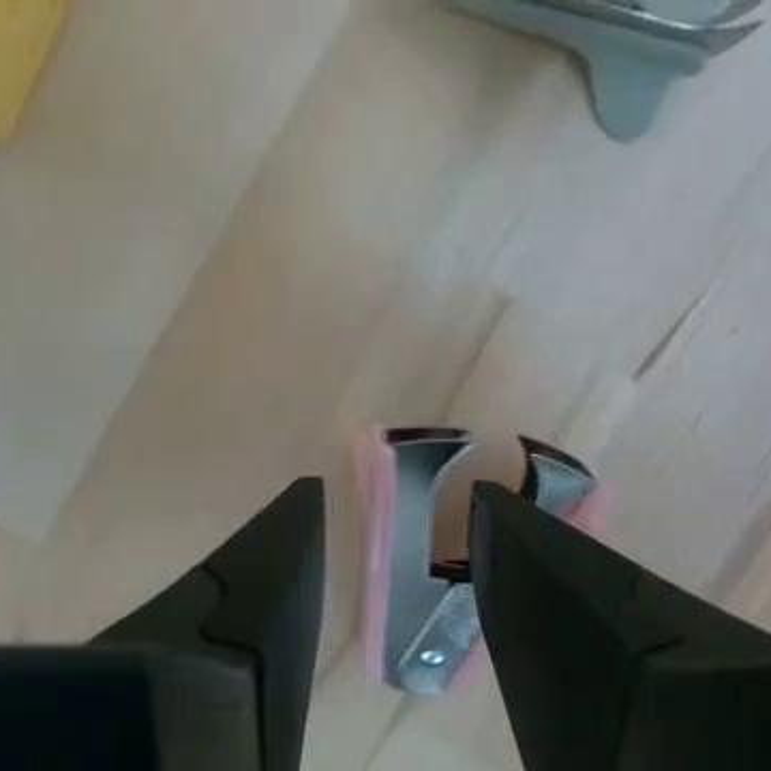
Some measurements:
How far ahead of the fingertips is the grey remover at 622,41, measured along the gripper's pointing direction? Round it. 4 centimetres
As viewed from the wrist camera, by how much is the grey remover at 622,41 above or below the gripper's line? Round it. 7 centimetres up
Alignment to the pink staple remover at 412,566, two components please: lateral and vertical. Round it. 0 centimetres right / 2 centimetres down
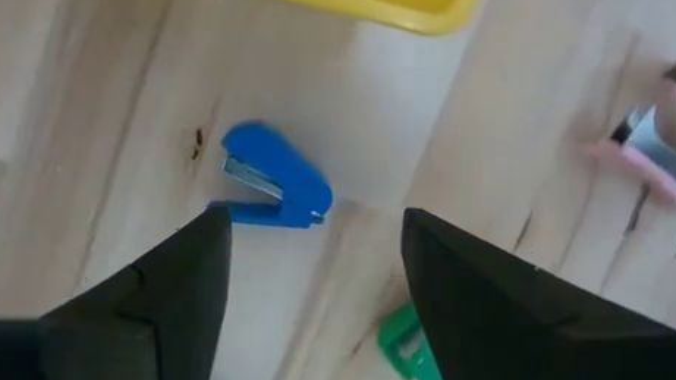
How far ahead of the fingertips is the small blue stapler, measured along the gripper's pointing direction? Round it. 4 centimetres
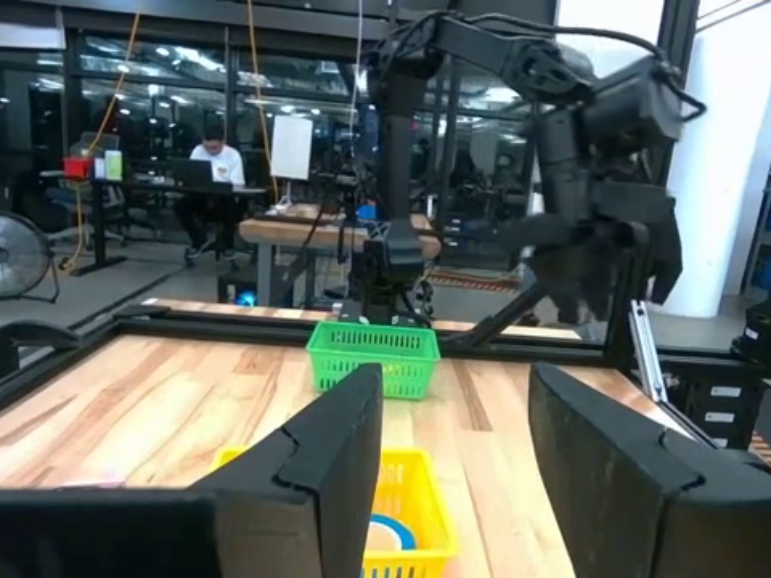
How far ahead of the fingertips is the yellow basket at 432,498, measured along the gripper's pointing direction? Round it. 19 centimetres
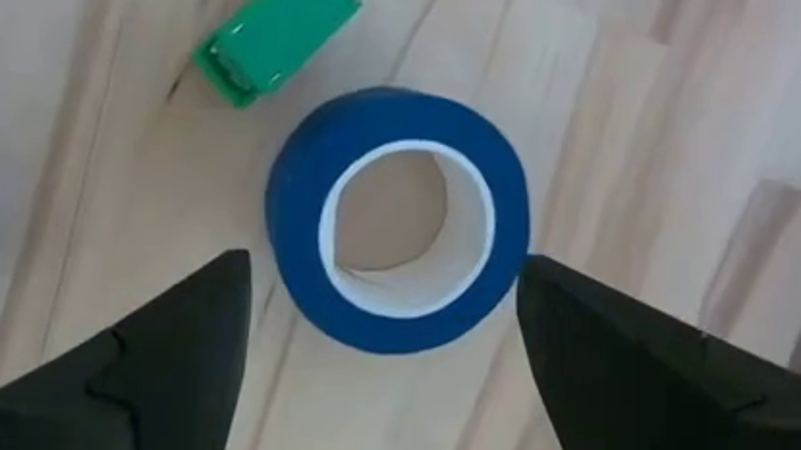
How far ahead of the fingertips is the blue tape roll, measured along the gripper's pointing direction? Round it. 5 centimetres
